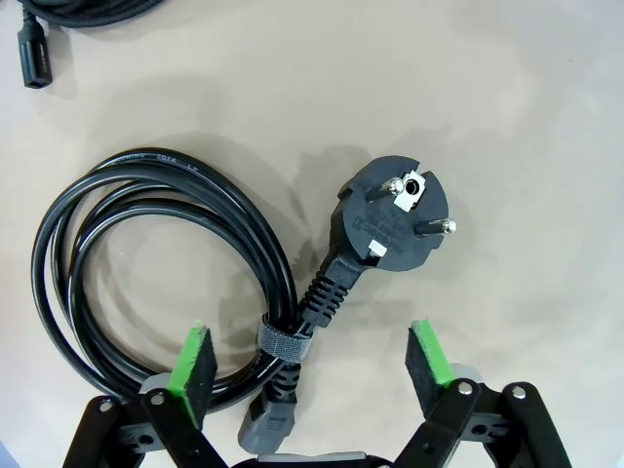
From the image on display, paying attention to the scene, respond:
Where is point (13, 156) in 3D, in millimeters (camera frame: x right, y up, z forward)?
(-153, 43, 132)

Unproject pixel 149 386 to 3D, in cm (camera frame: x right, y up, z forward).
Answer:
(-5.6, -5.0, 10.6)

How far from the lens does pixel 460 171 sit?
0.14 metres

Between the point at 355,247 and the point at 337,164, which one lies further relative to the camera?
the point at 337,164

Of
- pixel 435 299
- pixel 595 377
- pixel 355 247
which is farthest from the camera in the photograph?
pixel 595 377

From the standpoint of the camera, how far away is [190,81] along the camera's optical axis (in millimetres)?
128

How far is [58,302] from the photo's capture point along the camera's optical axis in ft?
0.50

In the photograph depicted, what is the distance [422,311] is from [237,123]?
115 millimetres

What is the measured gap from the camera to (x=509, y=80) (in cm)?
12.8

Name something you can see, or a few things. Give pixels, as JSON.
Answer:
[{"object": "power cable", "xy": [380, 229]}]

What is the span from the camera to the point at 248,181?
13.9 cm

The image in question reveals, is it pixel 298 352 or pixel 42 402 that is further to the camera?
pixel 42 402

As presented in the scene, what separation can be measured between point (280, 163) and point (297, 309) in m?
0.06

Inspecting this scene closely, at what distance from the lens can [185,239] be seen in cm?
14.5

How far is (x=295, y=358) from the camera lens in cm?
13.2

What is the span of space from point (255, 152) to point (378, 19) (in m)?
0.07

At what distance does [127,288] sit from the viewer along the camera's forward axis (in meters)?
0.15
